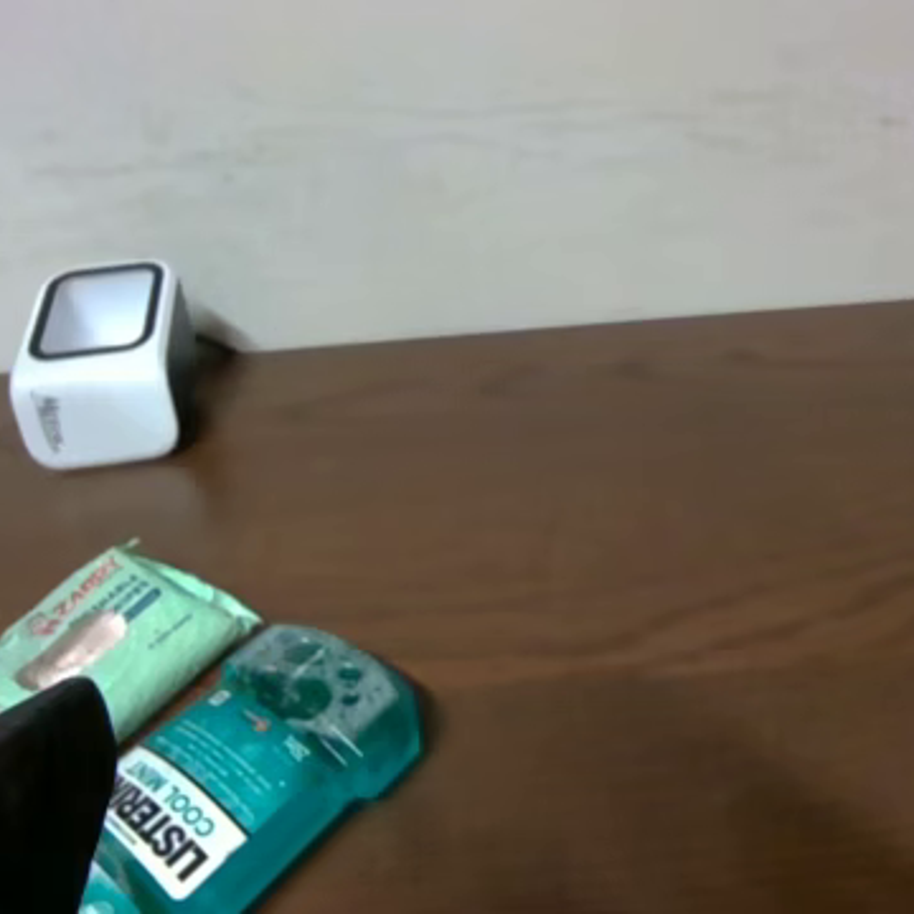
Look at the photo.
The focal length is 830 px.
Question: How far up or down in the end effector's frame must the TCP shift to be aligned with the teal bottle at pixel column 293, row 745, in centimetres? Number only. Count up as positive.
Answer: -12.0

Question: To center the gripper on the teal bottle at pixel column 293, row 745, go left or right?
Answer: left

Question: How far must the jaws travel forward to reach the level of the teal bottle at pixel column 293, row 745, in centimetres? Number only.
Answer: 12.5

